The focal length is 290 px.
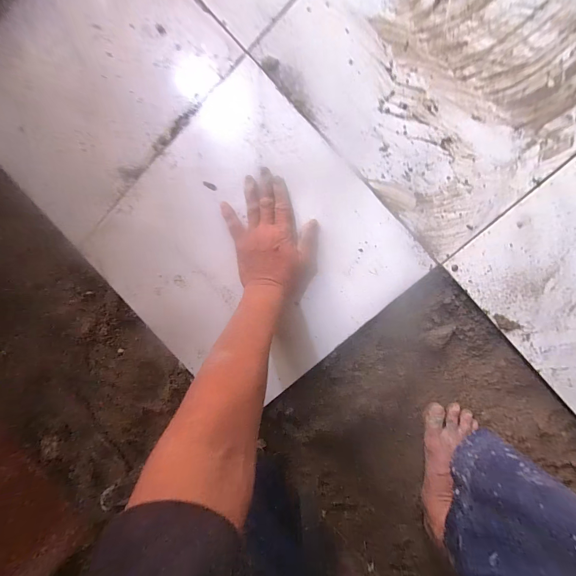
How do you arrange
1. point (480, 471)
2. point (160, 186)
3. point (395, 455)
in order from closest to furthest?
point (480, 471) → point (160, 186) → point (395, 455)

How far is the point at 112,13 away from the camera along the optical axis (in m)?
0.43

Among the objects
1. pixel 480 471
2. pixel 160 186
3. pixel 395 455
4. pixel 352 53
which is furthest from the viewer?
pixel 395 455

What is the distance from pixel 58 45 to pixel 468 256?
2.209 ft

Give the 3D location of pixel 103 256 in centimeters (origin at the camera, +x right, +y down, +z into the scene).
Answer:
(-29.4, -5.0, 46.7)

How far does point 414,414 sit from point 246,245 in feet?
1.24

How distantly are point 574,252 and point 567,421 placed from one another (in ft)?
0.81

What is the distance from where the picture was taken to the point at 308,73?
0.40 metres

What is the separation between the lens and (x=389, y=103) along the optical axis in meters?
0.39

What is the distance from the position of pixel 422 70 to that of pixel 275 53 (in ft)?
0.64

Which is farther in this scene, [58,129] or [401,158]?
[58,129]

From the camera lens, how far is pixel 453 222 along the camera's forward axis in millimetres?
400

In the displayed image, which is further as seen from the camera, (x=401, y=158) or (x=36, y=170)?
(x=36, y=170)

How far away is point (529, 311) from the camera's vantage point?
0.40 m

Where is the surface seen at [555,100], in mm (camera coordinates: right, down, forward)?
(335, -235, 366)

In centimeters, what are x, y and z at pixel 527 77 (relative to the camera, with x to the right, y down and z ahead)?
(30.0, -26.3, 36.6)

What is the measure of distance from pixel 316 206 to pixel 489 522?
429mm

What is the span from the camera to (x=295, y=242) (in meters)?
0.41

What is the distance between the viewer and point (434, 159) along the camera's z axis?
1.290ft

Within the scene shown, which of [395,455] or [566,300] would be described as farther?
[395,455]

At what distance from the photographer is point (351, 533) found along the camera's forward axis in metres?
0.51

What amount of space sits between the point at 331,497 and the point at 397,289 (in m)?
0.39

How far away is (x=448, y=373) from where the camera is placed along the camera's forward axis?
45.5cm
